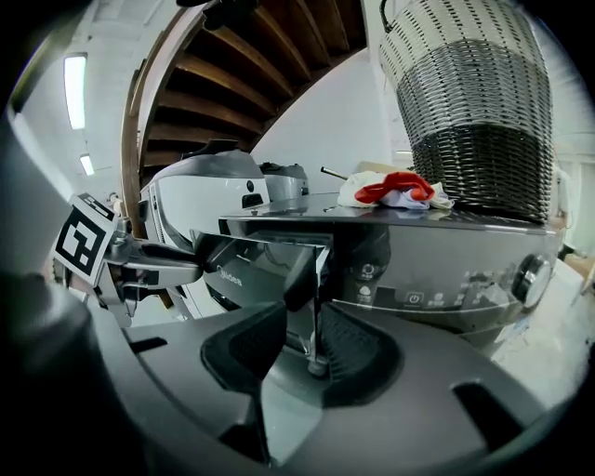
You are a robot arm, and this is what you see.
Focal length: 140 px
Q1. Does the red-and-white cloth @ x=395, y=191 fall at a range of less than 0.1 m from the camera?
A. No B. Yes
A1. A. No

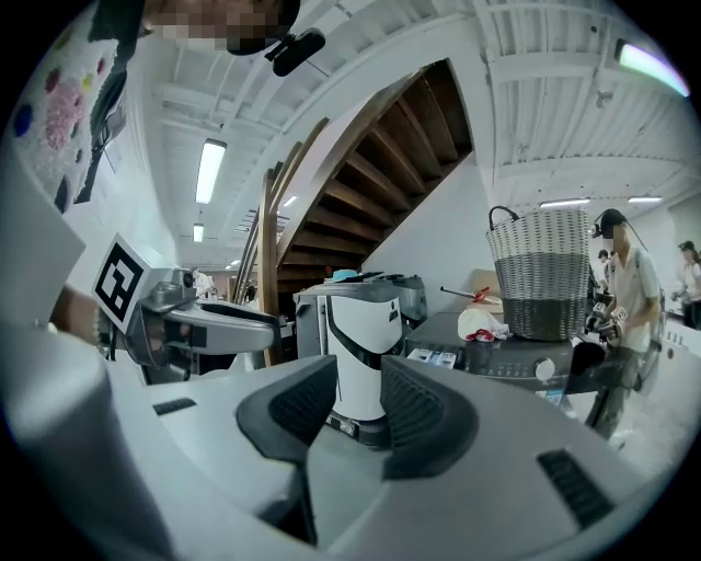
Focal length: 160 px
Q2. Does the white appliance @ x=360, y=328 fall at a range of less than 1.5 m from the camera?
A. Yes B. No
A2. A. Yes

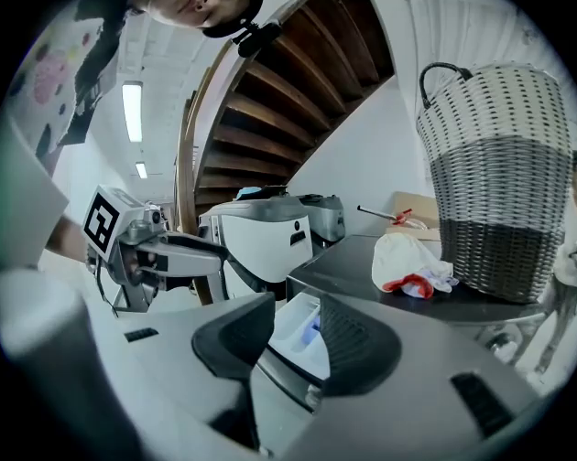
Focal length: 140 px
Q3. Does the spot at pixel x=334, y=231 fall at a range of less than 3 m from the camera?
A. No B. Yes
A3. B. Yes

